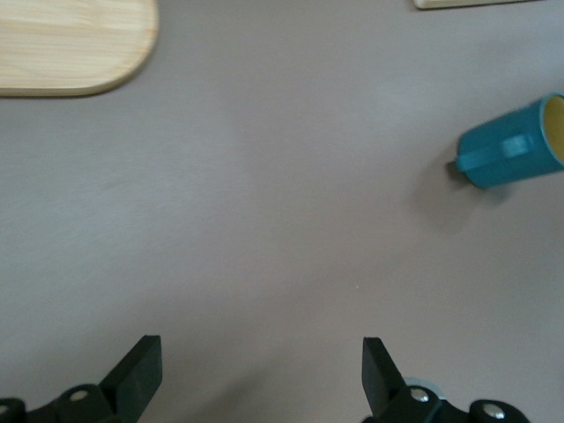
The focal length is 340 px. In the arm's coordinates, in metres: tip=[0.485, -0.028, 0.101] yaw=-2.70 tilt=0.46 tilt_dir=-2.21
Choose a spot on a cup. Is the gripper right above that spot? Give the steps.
Cup: at (513, 152)
Spot straight below the gripper: (216, 312)
Offset right in the picture ≈ 0.280 m
Offset up in the picture ≈ 0.142 m
Picture right, in the arm's axes = (cos(yaw), sin(yaw)) = (cos(-2.70), sin(-2.70)) = (-0.904, -0.427)
Picture up, in the arm's axes = (-sin(yaw), cos(yaw)) = (0.427, -0.904)
Move = offset right × picture right + offset up × picture up = 0.280 × (-0.904, -0.427) + 0.142 × (0.427, -0.904) = (-0.192, -0.248) m
Goal = tip + move = (0.485, -0.028) + (-0.192, -0.248) = (0.293, -0.276) m
Length of the move = √((-0.192)² + (-0.248)²) = 0.314 m
Lined up (within 0.02 m)? 0.314 ≥ 0.02, so no
